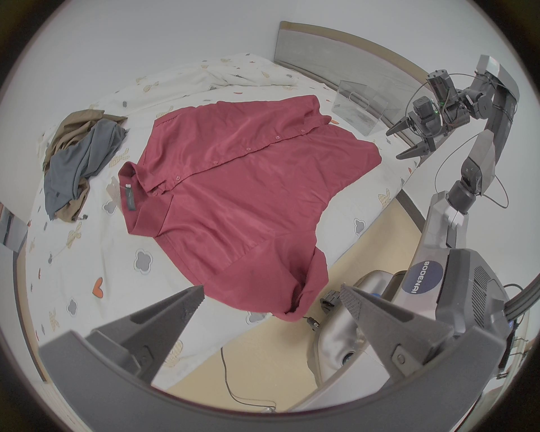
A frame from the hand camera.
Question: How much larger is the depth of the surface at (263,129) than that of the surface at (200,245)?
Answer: Something like 0.147 m.

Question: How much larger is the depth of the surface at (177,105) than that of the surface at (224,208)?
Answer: Something like 0.192 m.

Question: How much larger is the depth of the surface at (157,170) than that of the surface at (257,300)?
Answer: Something like 0.107 m.

